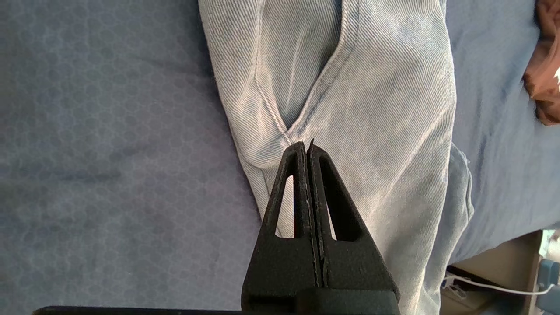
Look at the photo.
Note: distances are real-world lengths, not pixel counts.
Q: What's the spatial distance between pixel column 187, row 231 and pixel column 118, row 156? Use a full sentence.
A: Pixel column 118, row 156 lies at a distance from pixel column 187, row 231 of about 63mm.
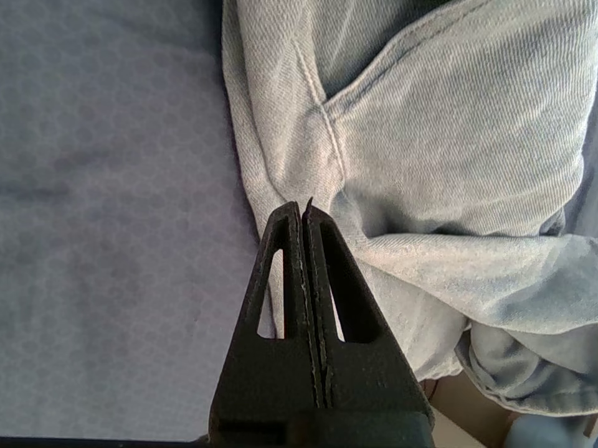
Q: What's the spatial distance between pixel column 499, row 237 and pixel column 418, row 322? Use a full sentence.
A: Pixel column 418, row 322 lies at a distance from pixel column 499, row 237 of about 100mm.
